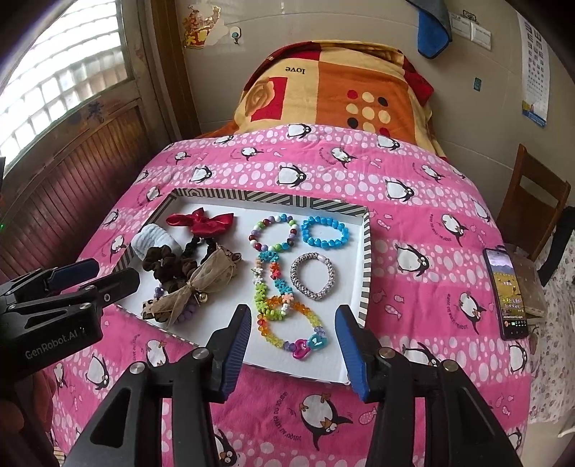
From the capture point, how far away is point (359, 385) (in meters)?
0.071

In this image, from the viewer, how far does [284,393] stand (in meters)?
0.189

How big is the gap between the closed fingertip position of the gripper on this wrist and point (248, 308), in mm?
27

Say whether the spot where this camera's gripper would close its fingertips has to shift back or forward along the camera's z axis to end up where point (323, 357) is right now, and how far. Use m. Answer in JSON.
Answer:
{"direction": "forward", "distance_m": 0.079}

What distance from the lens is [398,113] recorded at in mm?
417

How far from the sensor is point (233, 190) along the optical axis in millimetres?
326

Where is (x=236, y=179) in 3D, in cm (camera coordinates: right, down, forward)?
(-10.0, -14.4, 39.6)

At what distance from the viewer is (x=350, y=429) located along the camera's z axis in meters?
0.159

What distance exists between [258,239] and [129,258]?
20.5cm

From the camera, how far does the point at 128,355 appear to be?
20.7 centimetres

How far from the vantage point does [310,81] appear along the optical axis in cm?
44.5

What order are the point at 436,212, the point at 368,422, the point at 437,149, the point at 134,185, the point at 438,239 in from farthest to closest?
1. the point at 437,149
2. the point at 134,185
3. the point at 436,212
4. the point at 438,239
5. the point at 368,422

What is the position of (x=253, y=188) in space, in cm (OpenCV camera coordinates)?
(-6.5, -12.0, 38.1)

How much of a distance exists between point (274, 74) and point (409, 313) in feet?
2.108

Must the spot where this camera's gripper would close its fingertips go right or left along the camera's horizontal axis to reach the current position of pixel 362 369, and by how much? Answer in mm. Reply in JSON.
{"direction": "right", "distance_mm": 27}

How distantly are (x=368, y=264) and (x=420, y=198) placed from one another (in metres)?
0.198

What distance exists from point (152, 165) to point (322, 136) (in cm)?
42.4

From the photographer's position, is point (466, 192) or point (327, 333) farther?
point (466, 192)

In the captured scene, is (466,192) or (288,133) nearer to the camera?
(466,192)

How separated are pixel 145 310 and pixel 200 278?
82 mm

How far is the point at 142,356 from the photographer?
0.684 feet

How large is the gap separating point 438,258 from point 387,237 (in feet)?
0.277

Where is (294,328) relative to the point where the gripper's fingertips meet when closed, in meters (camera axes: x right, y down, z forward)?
(0.005, 0.042, 0.101)

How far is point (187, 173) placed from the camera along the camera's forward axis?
42.5 centimetres

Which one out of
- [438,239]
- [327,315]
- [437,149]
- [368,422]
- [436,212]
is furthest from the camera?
[437,149]

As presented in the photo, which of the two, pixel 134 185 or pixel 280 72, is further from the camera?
pixel 280 72

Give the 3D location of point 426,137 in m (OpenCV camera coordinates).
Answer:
(0.343, -0.297, 0.421)
